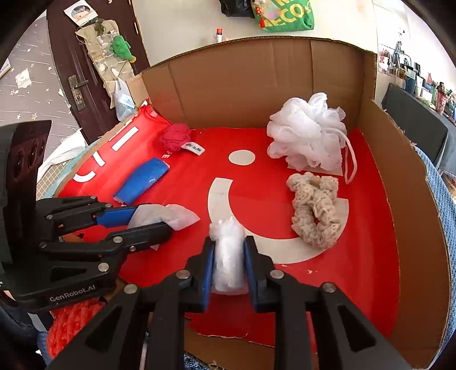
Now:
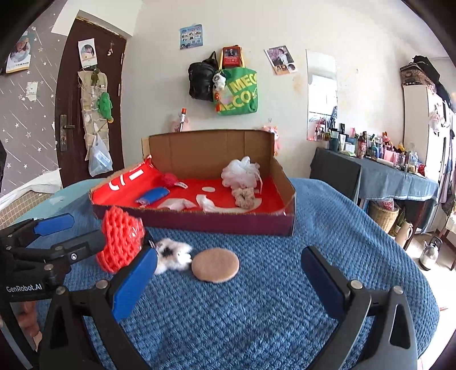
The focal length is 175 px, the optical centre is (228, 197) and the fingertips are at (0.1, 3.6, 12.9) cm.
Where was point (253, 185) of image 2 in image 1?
[336, 163]
